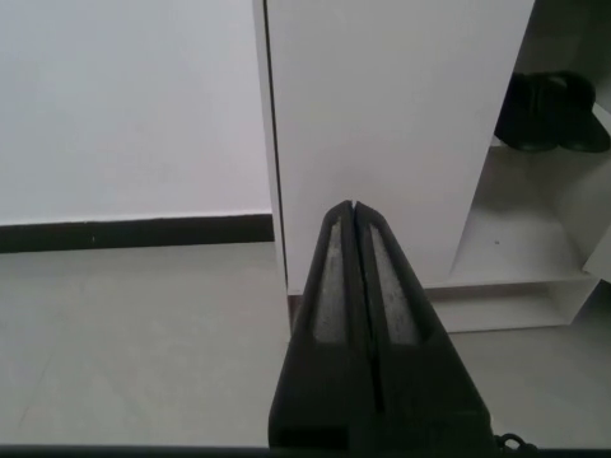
Where along the depth axis is the black slippers at (556, 113), counting from the camera? A rough figure will do.
Answer: 535 mm, roughly.
Can you measure the surface at (601, 121) to the surface at (33, 93)? A rough figure will do.
Answer: Best guess: 824 mm.
what depth is the surface at (550, 435) at
A rough figure will do.
Answer: 575 mm from the camera.
Order the surface at (371, 23) and the surface at (601, 121) by distance to the camera: which is closest?
Answer: The surface at (371, 23), I think.
